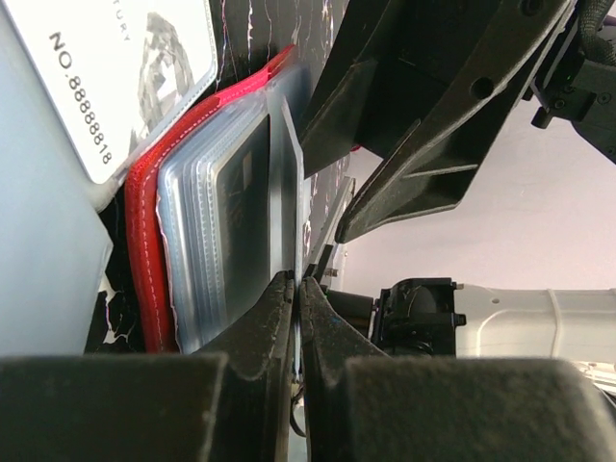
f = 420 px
From the camera's viewpoint, is the point at 97,306 closer in than the point at 71,243?
no
Say which is nearer to the lens: the point at 65,215 or the point at 309,166.
point at 65,215
The point at 436,329 is how far from the camera? [cm] Number only.
38
Depth estimate for the point at 186,192, please. [cm] Number only.
10
Depth to the point at 200,90, please. [cm] Number only.
11
